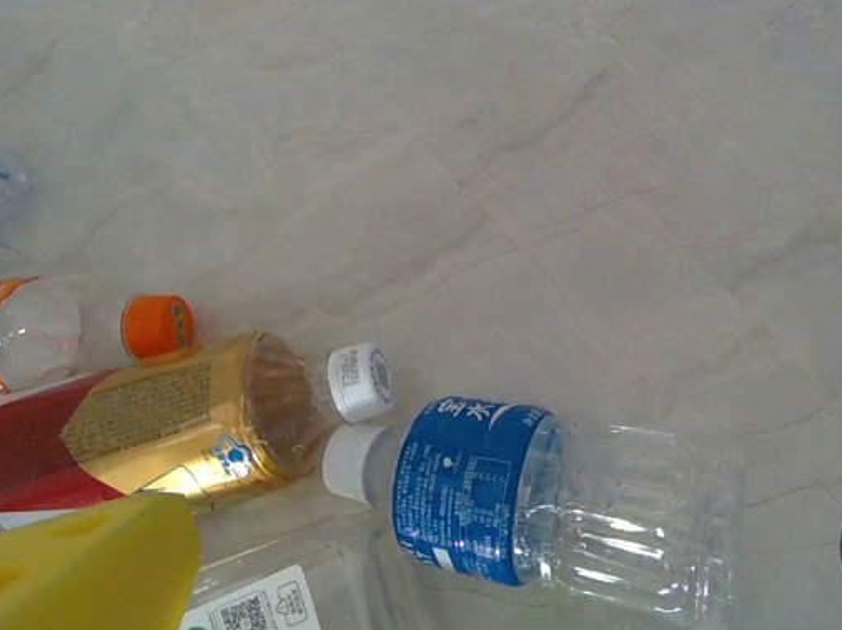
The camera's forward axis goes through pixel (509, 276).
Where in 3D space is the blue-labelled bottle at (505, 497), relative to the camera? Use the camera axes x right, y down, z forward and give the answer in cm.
(-0.2, 7.4, 21.7)
